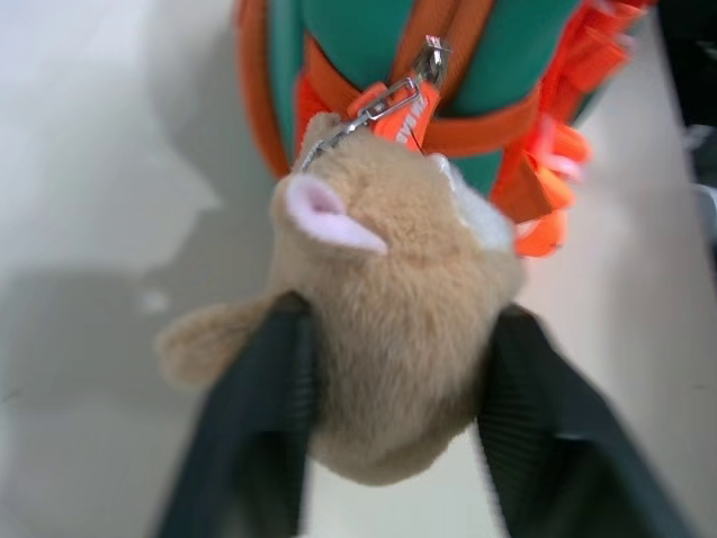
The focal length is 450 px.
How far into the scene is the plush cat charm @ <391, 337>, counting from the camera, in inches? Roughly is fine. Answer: 3 inches
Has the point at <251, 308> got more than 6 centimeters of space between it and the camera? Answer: yes
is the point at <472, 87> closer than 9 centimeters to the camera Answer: no
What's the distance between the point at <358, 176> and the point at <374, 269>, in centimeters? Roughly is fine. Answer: 2 centimeters
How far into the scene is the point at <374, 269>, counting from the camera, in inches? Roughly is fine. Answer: 3 inches
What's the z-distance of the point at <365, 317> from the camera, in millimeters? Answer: 77 millimeters
